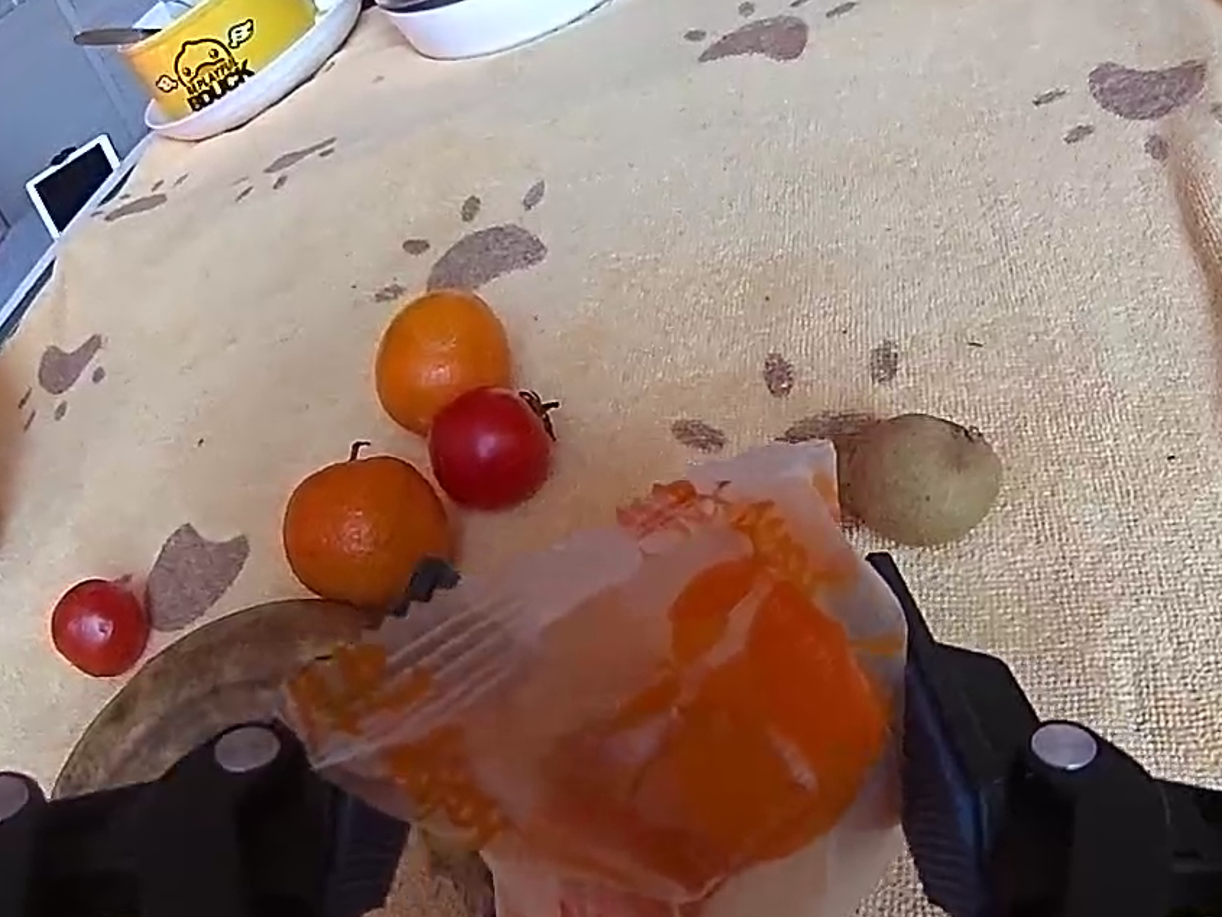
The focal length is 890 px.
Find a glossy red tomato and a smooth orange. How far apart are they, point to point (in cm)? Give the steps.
Glossy red tomato: pixel (489, 440), depth ≈ 20.4 cm
Smooth orange: pixel (441, 349), depth ≈ 22.3 cm
Offset across the image ≈ 2.6 cm
Depth offset = 22.3 - 20.4 = 1.9 cm
Straight-line distance = sqrt(offset across the image^2 + depth offset^2) = sqrt(2.6^2 + 1.9^2) = 3.2 cm
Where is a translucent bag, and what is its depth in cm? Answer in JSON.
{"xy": [658, 715], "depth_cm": 8.1}
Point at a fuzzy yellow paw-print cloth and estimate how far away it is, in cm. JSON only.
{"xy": [916, 126], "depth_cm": 27.5}
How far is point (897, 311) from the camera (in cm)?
22.1
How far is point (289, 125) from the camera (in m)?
0.474
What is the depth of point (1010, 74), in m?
0.282
